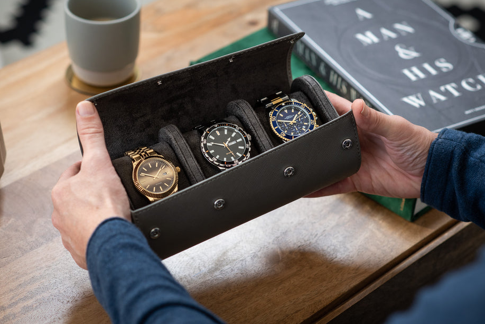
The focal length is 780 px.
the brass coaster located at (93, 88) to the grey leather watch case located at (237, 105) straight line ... 19 centimeters
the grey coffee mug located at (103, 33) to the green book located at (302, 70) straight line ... 20 centimeters
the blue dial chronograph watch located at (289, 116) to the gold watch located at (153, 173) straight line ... 13 centimeters
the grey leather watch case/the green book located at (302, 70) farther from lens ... the green book
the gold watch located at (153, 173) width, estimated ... 4 centimeters
